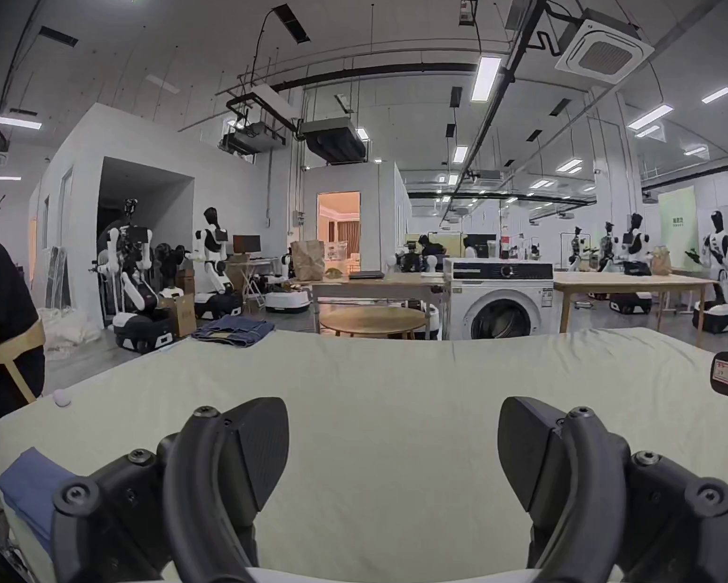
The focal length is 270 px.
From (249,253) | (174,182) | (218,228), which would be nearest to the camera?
(218,228)

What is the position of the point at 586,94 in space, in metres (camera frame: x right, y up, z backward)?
(5.596, 5.045, -3.905)

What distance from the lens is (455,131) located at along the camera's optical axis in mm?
7631

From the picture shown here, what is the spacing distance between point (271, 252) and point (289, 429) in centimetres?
611.3

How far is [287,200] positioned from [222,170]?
167.6 centimetres

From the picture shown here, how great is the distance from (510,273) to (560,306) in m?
0.40

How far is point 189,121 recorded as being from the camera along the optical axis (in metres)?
4.87

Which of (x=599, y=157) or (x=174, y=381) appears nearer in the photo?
(x=174, y=381)

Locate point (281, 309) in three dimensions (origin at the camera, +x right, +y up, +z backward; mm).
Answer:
(-1228, -271, -3878)

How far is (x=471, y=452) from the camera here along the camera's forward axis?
14.43 inches

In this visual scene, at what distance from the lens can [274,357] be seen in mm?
800

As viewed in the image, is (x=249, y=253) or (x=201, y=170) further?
(x=249, y=253)

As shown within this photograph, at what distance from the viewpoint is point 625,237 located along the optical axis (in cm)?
274.4

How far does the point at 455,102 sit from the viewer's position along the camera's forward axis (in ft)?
19.56

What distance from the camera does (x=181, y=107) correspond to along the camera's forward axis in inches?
186.21

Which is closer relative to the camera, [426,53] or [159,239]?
[426,53]

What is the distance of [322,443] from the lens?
417mm

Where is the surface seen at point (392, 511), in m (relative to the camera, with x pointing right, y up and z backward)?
(0.028, -0.283, -0.271)

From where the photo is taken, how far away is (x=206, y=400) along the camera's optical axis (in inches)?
20.06

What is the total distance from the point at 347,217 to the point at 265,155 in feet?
9.01

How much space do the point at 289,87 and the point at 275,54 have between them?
1.69 m

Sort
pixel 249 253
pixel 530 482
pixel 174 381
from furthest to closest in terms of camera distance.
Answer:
pixel 249 253
pixel 174 381
pixel 530 482

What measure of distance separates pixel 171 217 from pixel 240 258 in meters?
1.68
